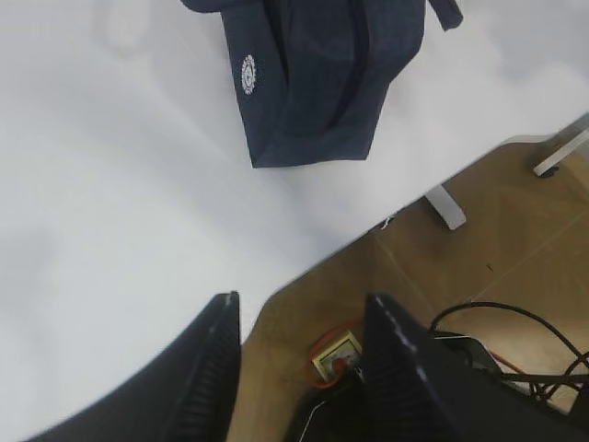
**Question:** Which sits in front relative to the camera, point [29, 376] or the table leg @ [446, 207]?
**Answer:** Point [29, 376]

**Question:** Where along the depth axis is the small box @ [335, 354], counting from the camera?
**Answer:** Around 106.9 cm

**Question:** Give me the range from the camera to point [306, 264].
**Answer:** Around 43.5 cm

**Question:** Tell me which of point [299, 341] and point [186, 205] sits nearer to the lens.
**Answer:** Point [186, 205]

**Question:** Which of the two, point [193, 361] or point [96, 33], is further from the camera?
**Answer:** Point [96, 33]

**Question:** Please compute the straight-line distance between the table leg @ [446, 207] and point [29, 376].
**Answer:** Around 103.3 cm

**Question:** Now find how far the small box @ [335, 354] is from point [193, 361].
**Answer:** Around 104.4 cm

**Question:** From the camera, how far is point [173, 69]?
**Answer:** Around 49.8 cm

